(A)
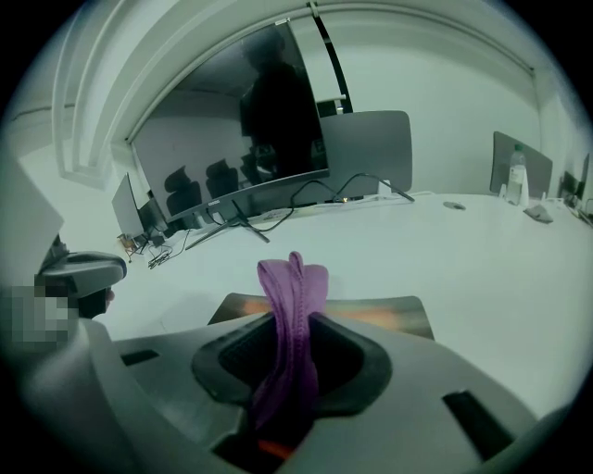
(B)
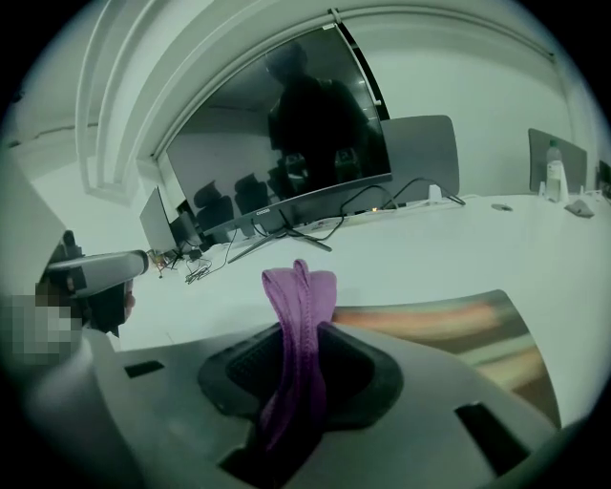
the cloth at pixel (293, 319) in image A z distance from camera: 9.5 centimeters
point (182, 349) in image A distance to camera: 4.0 centimeters
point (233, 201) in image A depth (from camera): 41.2 centimeters
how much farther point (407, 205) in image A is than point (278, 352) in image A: 22.2 centimeters
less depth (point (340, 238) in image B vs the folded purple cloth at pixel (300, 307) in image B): the folded purple cloth at pixel (300, 307) in image B
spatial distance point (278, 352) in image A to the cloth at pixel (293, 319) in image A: 2.8 centimeters
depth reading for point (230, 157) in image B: 30.4 centimeters
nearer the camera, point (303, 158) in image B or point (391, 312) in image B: point (391, 312) in image B
